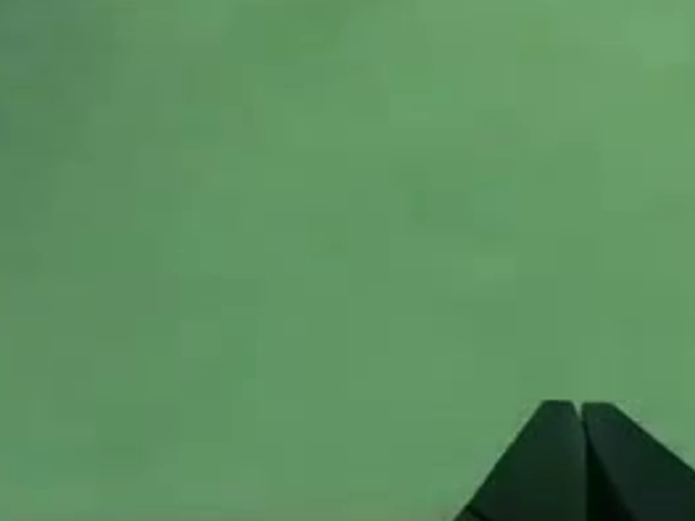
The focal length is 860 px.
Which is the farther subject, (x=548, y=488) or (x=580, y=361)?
(x=580, y=361)

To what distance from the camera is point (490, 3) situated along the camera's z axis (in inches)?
8.47

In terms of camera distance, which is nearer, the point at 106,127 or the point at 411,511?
the point at 411,511

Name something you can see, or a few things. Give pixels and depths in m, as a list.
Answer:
- cloth (411,153): 0.210 m

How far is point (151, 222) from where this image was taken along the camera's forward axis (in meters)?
0.22

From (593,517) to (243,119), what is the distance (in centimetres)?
16.4

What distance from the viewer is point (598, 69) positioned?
20.3 cm

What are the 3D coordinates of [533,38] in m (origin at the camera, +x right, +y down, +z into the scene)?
(0.046, -0.056, 0.210)

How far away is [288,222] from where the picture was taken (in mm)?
214

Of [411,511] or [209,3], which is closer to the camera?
[411,511]

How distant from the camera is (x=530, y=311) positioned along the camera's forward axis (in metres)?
0.19

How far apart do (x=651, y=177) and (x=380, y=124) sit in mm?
67

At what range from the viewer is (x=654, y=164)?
0.19 metres

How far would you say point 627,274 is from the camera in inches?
7.43

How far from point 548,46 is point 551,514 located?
0.16 m

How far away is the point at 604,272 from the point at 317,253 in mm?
68

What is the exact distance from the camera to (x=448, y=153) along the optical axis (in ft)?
0.68

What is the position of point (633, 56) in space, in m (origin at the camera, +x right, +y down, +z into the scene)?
(0.070, -0.050, 0.202)
